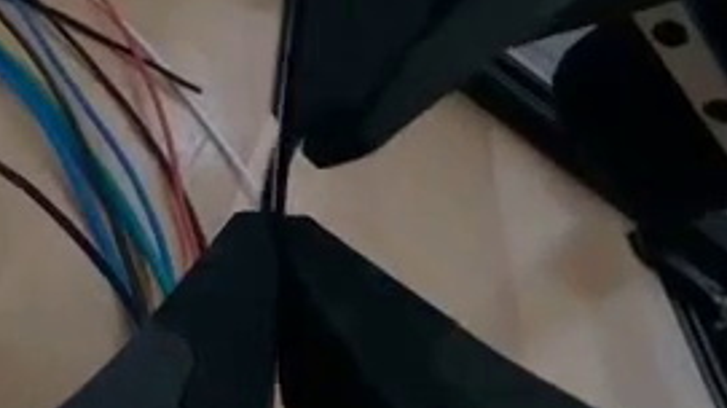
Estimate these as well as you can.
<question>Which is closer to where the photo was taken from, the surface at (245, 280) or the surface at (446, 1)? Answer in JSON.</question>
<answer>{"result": "surface at (245, 280)"}</answer>
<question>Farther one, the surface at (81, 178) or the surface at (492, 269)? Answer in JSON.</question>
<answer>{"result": "surface at (492, 269)"}</answer>
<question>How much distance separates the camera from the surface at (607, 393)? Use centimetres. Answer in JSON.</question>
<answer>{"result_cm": 37.4}</answer>
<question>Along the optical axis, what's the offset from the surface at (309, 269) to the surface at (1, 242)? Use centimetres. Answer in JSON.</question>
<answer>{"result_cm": 11.3}</answer>
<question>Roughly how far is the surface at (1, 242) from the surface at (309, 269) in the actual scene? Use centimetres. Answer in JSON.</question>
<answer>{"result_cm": 14.0}</answer>
